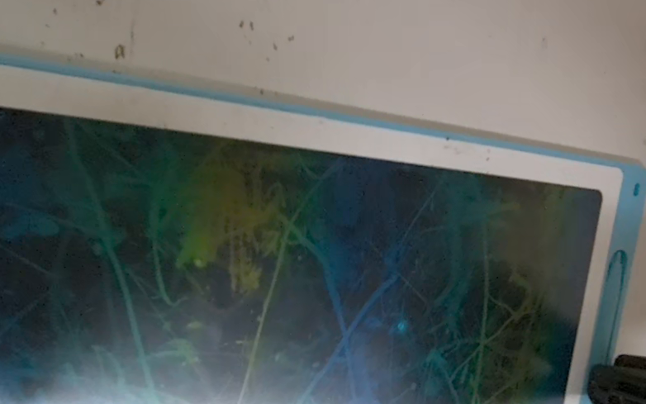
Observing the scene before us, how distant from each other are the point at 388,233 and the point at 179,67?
79mm

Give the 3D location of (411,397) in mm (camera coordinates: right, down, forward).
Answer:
(33, 68, 194)

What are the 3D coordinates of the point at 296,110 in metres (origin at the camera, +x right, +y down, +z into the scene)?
(-0.007, -0.024, 0.171)

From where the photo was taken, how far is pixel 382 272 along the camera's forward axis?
0.186 meters

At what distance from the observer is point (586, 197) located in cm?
21.6

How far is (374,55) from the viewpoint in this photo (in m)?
0.183

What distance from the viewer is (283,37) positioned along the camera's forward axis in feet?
0.565

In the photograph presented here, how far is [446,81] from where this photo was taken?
0.634 feet

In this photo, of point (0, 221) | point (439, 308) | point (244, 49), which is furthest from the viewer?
point (439, 308)

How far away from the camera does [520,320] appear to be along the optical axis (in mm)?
209

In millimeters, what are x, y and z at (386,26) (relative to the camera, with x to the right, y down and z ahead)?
(20, -49, 184)

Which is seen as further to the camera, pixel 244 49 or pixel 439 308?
pixel 439 308

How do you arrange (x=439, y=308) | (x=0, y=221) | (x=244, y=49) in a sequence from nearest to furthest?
(x=0, y=221) < (x=244, y=49) < (x=439, y=308)

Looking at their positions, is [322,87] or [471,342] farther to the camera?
[471,342]

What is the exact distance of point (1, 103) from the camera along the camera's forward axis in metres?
0.144

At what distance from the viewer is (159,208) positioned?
6.26 inches

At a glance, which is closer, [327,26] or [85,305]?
[85,305]

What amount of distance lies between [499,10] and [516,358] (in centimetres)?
11.9

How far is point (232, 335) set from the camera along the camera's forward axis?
169mm

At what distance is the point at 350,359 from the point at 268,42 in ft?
0.316

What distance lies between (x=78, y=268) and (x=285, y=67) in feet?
0.261

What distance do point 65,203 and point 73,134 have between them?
0.055ft

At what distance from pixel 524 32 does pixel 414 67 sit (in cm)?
4.5
